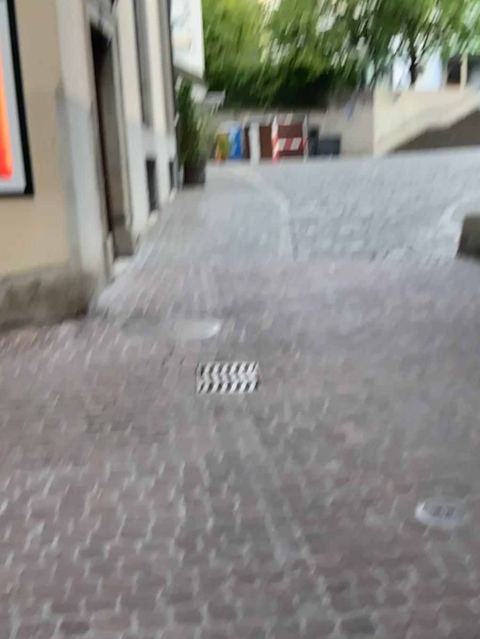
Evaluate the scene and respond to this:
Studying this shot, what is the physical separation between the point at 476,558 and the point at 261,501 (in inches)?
33.9

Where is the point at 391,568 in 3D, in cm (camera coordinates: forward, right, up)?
(248, 50, -83)

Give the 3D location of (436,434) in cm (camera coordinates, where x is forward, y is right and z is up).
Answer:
(353, 93, -55)

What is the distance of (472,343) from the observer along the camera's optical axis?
4.86 m

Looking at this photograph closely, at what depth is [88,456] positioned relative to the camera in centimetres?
345

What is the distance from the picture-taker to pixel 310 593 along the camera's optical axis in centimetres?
237

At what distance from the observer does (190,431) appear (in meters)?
3.72

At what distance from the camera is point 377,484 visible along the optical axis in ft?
10.1

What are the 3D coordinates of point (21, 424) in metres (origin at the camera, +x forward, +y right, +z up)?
(3.85, -1.10, -0.53)

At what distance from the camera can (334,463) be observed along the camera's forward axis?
3.31m

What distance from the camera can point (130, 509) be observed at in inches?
116

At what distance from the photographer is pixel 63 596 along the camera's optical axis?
236cm

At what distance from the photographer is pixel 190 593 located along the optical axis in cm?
238
